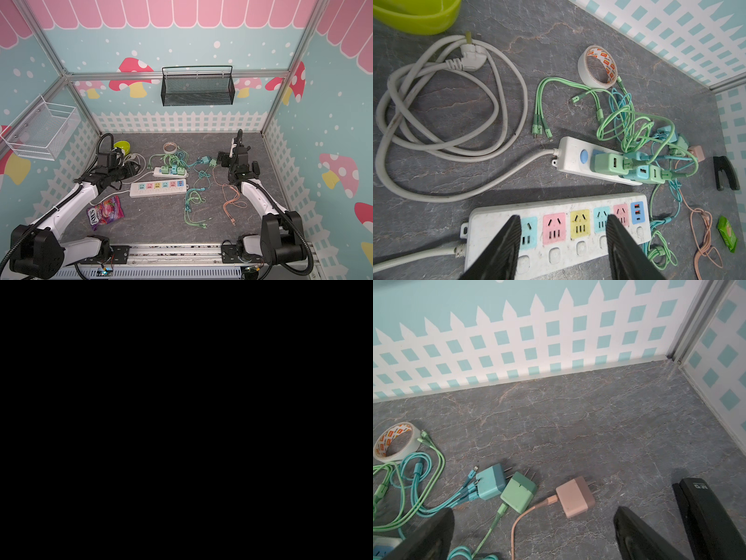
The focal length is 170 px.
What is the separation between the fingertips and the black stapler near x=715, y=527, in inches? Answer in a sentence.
The black stapler near x=715, y=527 is 9.1 inches away.
